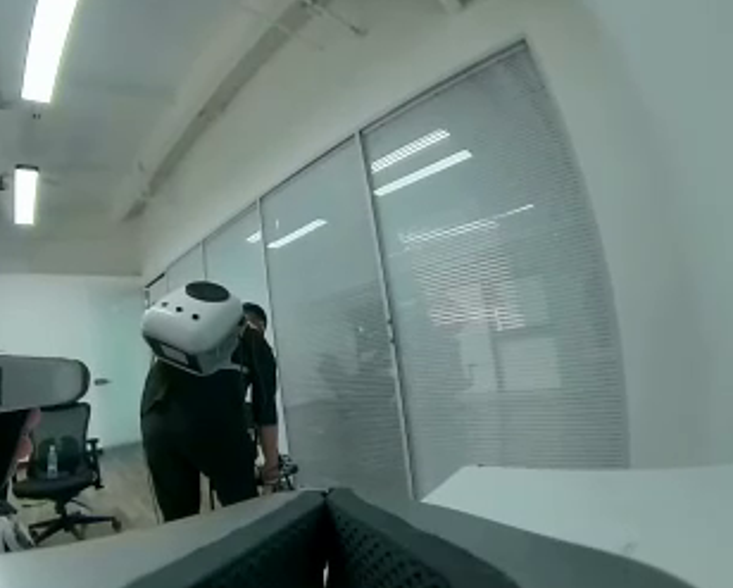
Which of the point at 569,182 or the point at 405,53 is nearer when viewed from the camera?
the point at 569,182

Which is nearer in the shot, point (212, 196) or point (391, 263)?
point (391, 263)

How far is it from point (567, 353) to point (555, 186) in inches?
27.69

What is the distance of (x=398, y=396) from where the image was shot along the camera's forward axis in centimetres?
194.4

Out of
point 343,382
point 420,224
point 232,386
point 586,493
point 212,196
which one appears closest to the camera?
point 586,493

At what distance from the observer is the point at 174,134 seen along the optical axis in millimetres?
3061

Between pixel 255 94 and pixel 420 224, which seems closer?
pixel 420 224

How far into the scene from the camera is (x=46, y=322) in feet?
12.09

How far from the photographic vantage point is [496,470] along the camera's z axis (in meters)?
0.71

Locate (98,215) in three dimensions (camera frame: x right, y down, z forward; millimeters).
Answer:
(-3931, -1226, 4455)

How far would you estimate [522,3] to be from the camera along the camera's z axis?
1.46 metres

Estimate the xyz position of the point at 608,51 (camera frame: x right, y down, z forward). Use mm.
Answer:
(1035, -1025, 1241)

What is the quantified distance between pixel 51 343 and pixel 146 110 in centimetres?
327.7

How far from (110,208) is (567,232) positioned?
5.45 m

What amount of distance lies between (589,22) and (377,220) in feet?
4.72

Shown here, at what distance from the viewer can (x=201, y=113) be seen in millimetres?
3169

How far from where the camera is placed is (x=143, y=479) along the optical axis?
2881 mm

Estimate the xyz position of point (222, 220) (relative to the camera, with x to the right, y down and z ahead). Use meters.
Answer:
(-1.336, -0.705, 3.174)

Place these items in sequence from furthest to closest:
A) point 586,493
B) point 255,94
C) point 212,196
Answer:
point 212,196
point 255,94
point 586,493

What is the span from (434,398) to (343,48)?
2.30 metres

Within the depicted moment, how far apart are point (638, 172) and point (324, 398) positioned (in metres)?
2.10

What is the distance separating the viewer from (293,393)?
2527mm

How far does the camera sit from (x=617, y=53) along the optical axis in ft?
4.00
